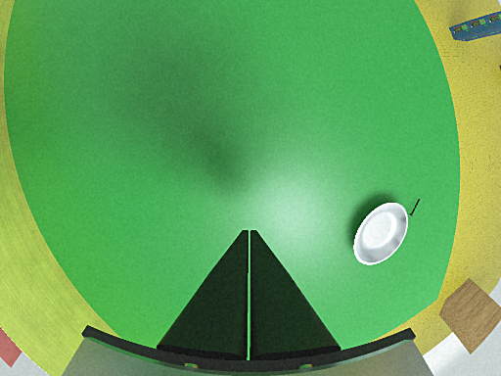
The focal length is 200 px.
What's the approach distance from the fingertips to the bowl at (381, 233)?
Still 50 mm.
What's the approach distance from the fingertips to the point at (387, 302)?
Still 55 mm.
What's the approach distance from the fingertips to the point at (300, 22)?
Still 54 mm.
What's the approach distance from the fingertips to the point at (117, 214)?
Still 49 mm.
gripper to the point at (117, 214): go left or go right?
From what I can see, left.
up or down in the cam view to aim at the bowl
The answer is down.
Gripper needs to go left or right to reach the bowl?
Right!
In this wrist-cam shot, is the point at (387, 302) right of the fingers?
yes
